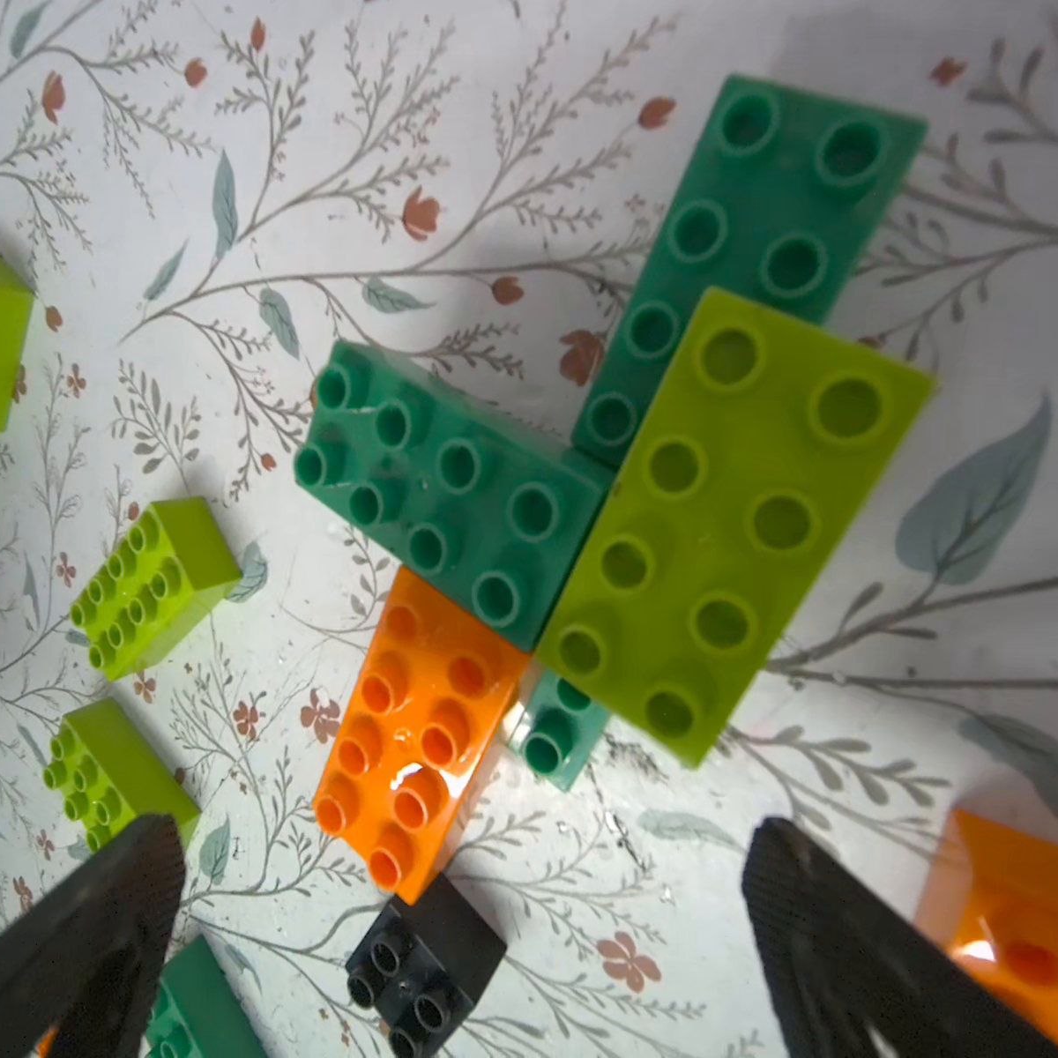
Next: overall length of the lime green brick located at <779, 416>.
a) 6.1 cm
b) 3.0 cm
a
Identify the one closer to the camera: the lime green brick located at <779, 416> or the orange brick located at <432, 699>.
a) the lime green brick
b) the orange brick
a
